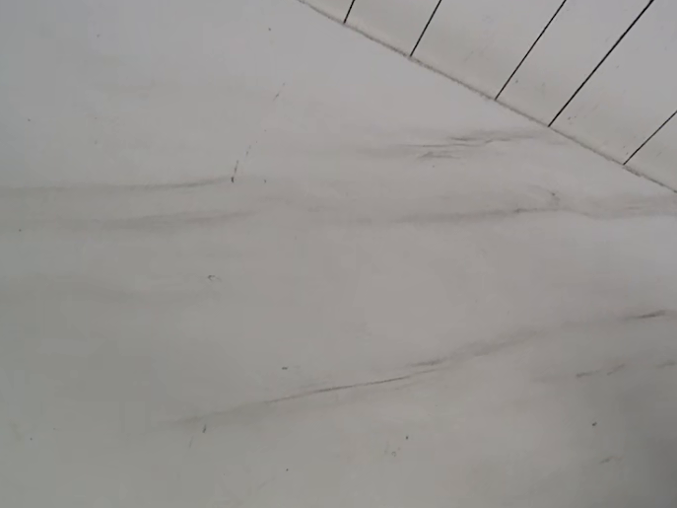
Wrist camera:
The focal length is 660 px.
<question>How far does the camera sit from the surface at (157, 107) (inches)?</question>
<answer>15.5in.</answer>
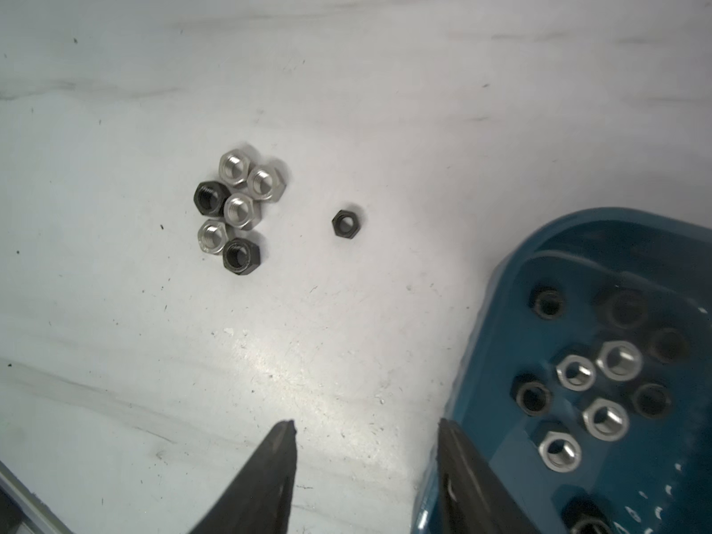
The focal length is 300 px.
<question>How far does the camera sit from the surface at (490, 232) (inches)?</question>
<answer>7.9in.</answer>
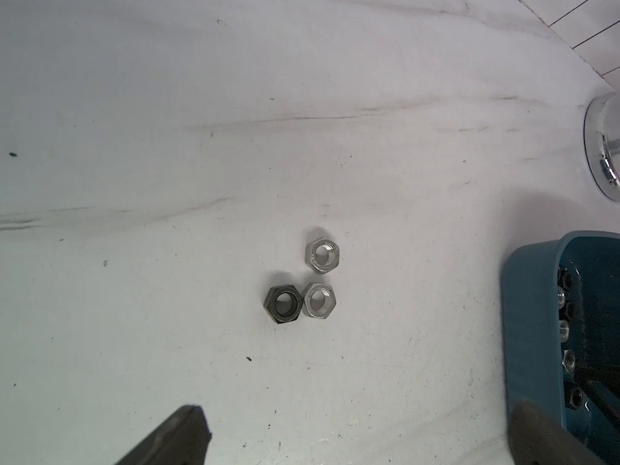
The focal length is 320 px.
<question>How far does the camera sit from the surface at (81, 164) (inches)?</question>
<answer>7.9in.</answer>
